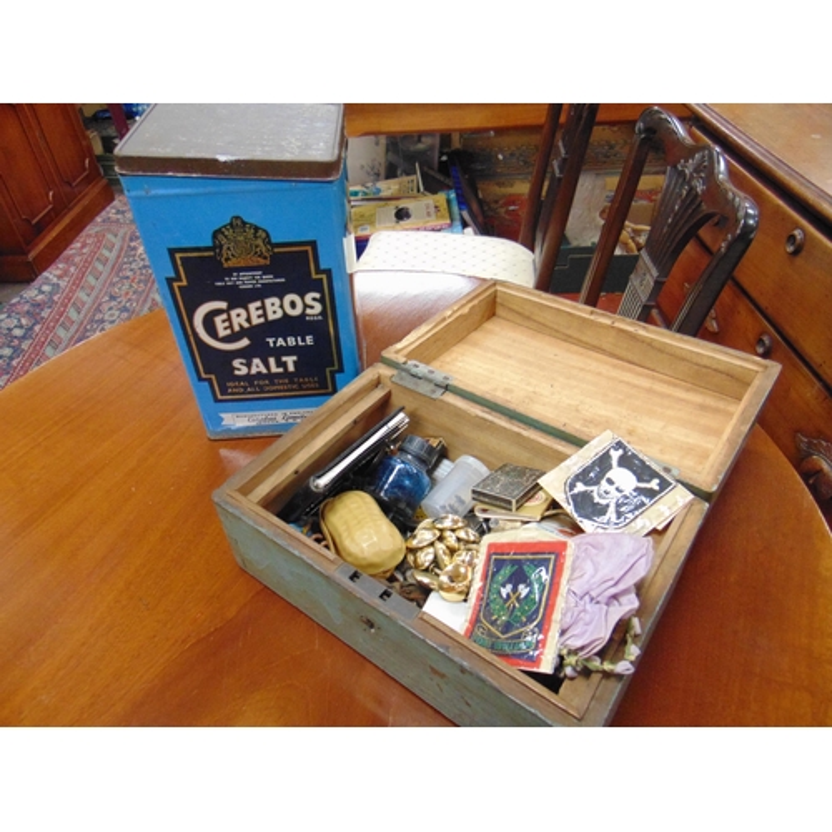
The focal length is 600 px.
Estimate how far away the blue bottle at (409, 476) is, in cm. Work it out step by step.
Opposite edges: (439, 439), (397, 525)
True size ≈ 9.7 cm
Apparent size = √((439 - 397)² + (525 - 439)²) = 96 px
Depth = focal length · true size / apparent size = 600 · 9.7 / 96 = 60.6 cm
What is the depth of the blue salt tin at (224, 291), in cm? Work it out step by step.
Opposite edges: (232, 104), (232, 438)
True size ≈ 33.9 cm
Apparent size = 438 - 104 = 334 px
Depth = focal length · true size / apparent size = 600 · 33.9 / 334 = 60.9 cm
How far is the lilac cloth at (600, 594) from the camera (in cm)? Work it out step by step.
Opposite edges: (614, 532), (595, 655)
True size ≈ 9.7 cm
Apparent size = √((614 - 595)² + (655 - 532)²) = 124 px
Depth = focal length · true size / apparent size = 600 · 9.7 / 124 = 46.9 cm
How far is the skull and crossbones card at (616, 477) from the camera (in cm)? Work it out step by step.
Opposite edges: (580, 448), (662, 529)
True size ≈ 10.7 cm
Apparent size = √((662 - 580)² + (529 - 448)²) = 115 px
Depth = focal length · true size / apparent size = 600 · 10.7 / 115 = 55.8 cm
